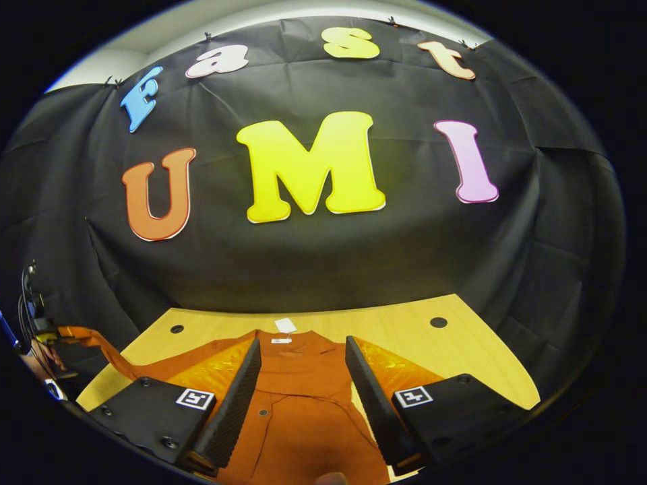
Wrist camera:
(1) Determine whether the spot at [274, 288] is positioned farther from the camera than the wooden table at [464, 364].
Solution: yes
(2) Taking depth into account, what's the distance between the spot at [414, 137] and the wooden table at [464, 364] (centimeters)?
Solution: My estimate is 66.9 cm.
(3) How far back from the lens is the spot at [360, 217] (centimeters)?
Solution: 54.0 cm.
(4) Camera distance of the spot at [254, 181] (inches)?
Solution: Close to 20.3 in.
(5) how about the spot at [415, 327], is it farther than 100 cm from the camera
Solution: no
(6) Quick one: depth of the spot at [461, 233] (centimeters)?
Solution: That's 56.1 cm.
